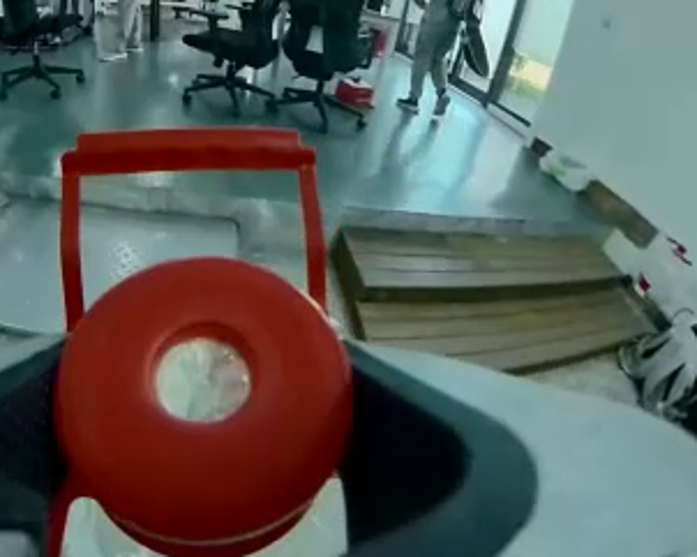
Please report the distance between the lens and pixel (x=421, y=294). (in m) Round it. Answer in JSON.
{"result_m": 1.4}
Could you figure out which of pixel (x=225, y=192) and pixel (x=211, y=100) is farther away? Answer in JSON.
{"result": "pixel (x=211, y=100)"}
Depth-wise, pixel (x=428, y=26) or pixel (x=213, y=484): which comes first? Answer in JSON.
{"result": "pixel (x=213, y=484)"}
